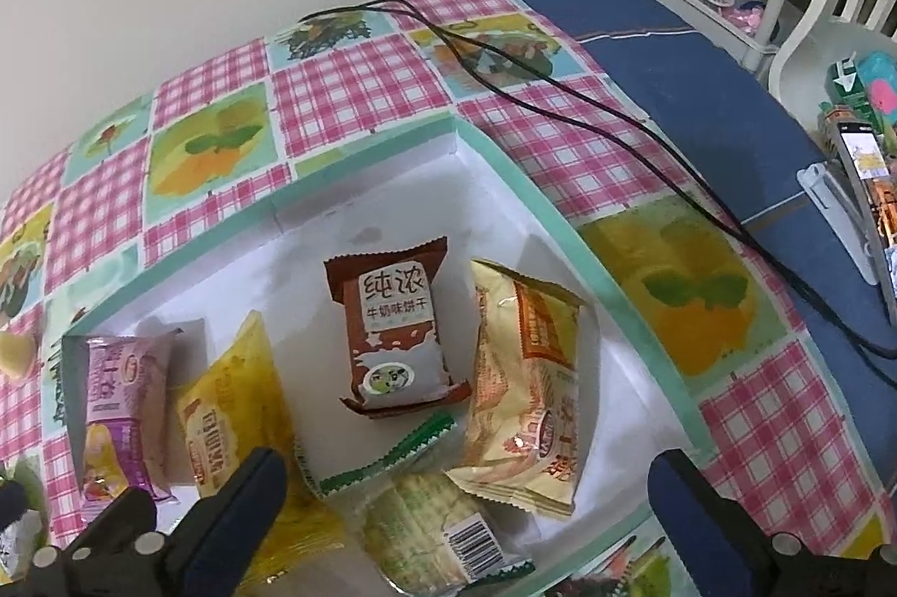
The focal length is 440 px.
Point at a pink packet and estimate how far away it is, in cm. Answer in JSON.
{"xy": [126, 387], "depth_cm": 16.9}
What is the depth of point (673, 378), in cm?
17.6
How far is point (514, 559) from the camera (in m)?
0.163
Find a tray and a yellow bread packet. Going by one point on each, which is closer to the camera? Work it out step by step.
Tray: at (429, 179), depth: about 25.4 cm
Yellow bread packet: at (520, 444), depth: about 15.1 cm
Comparison: 15.1 < 25.4
Closer: yellow bread packet
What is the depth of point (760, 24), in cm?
32.8
